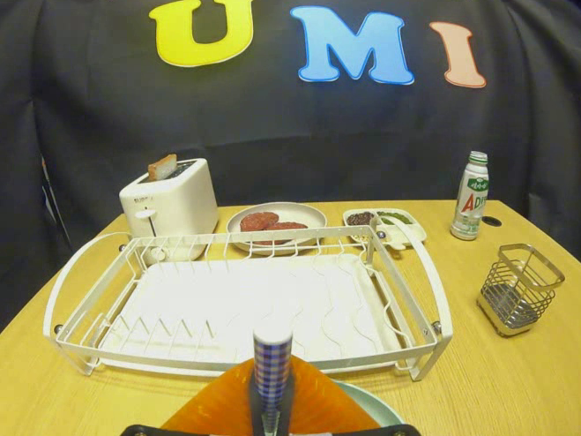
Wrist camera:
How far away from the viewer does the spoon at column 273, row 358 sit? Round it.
4 inches
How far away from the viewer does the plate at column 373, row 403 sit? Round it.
7 inches
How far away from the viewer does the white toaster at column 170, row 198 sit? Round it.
18 inches
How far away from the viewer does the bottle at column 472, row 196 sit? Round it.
20 inches
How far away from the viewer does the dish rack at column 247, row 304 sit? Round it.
15 inches
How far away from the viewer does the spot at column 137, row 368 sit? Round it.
10 inches
